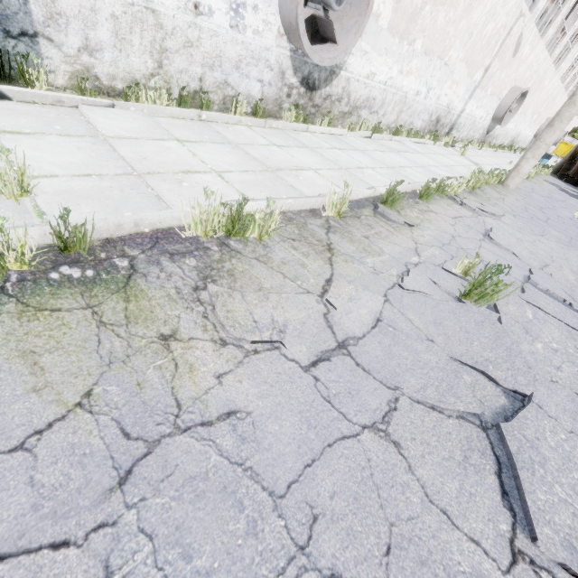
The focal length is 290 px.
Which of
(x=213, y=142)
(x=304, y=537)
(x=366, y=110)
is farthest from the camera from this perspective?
(x=366, y=110)

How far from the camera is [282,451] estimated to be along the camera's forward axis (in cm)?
152

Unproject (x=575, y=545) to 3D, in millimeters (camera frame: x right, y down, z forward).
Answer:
(1504, 1343, 1516)

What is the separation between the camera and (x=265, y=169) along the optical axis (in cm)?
449

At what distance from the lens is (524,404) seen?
2.33 m

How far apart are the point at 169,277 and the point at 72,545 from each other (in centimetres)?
154

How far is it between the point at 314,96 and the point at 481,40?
9.09 m

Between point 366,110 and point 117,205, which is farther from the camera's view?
point 366,110

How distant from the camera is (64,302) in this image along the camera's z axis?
178cm

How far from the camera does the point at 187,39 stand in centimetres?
499

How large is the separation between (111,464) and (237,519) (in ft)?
1.98

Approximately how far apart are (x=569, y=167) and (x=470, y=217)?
21815 mm

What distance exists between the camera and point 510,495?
5.65 ft

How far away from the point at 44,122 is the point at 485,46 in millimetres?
15878

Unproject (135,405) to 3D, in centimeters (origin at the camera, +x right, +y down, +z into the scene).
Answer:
(-78, 59, 148)

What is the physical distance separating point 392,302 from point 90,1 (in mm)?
5669

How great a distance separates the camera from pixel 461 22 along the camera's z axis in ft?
31.9

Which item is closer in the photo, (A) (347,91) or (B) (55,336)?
(B) (55,336)

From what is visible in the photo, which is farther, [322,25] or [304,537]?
[322,25]

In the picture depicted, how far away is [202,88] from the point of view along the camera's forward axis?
18.6ft

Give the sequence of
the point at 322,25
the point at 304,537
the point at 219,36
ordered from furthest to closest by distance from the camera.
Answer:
the point at 322,25, the point at 219,36, the point at 304,537

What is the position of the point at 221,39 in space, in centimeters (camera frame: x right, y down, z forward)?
(-124, -461, 534)

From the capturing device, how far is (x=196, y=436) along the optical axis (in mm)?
1451
